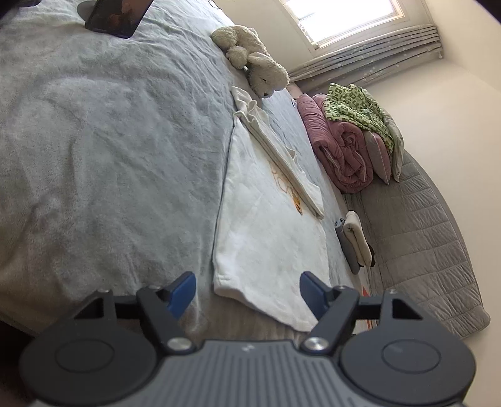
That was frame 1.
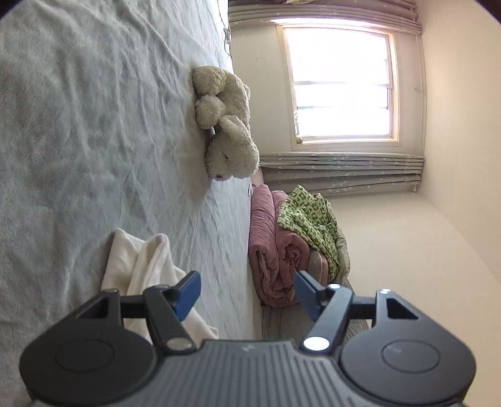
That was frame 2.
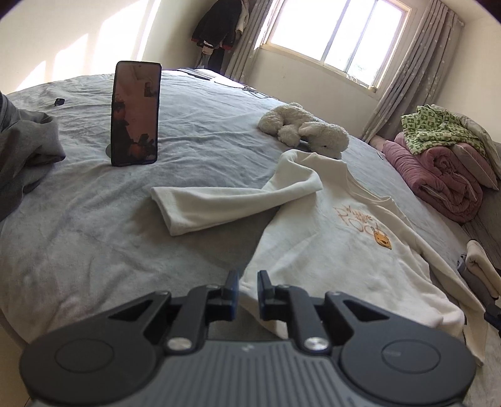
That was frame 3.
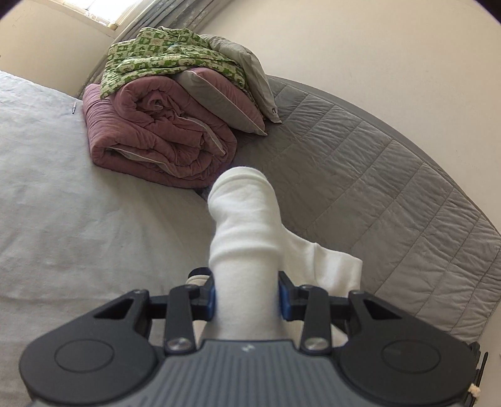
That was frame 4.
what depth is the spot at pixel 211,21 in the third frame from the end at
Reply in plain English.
The distance between the lens and the spot at pixel 211,21 in the third frame from the end is 0.604 metres.

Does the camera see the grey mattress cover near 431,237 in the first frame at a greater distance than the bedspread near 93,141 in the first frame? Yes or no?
Yes.

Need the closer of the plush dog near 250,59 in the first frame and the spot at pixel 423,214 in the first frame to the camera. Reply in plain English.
Comparing the plush dog near 250,59 in the first frame with the spot at pixel 423,214 in the first frame, the nearer to the camera is the plush dog near 250,59 in the first frame.

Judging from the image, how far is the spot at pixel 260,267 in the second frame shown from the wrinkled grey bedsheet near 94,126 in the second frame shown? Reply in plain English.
distance from the spot at pixel 260,267 in the second frame shown to the wrinkled grey bedsheet near 94,126 in the second frame shown is roughly 1.031 metres

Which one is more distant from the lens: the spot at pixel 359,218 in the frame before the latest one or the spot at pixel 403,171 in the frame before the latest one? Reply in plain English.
Ranking the spot at pixel 359,218 in the frame before the latest one and the spot at pixel 403,171 in the frame before the latest one by depth, the farther comes out as the spot at pixel 403,171 in the frame before the latest one.

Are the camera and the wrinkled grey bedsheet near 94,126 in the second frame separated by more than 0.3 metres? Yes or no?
No.

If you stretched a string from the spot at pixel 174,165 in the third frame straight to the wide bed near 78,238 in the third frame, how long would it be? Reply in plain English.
The segment joining the spot at pixel 174,165 in the third frame and the wide bed near 78,238 in the third frame has a length of 0.186 metres.

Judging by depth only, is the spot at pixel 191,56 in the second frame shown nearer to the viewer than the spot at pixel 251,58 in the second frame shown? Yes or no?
Yes.

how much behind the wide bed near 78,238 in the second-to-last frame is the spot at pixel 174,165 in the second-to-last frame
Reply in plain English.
Relative to the camera, the spot at pixel 174,165 in the second-to-last frame is deeper than the wide bed near 78,238 in the second-to-last frame by 0.150 metres.

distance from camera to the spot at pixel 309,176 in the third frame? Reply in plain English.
The spot at pixel 309,176 in the third frame is at a depth of 0.366 metres.

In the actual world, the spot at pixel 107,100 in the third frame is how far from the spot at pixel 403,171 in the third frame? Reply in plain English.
The spot at pixel 107,100 in the third frame and the spot at pixel 403,171 in the third frame sit about 1.299 metres from each other.

